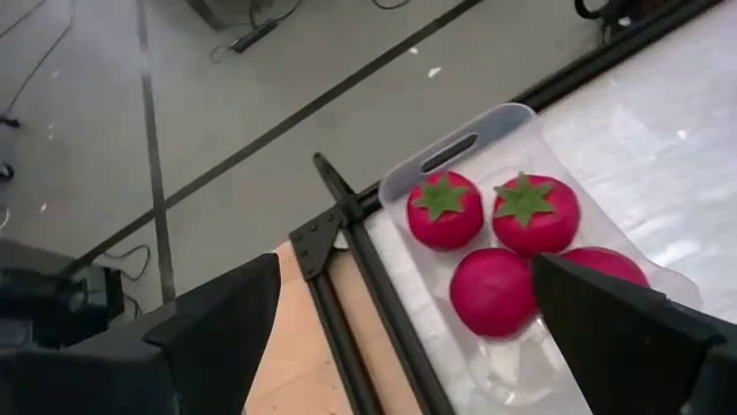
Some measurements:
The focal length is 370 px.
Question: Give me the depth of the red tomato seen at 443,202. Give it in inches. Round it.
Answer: 12

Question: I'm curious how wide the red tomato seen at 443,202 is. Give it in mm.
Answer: 60

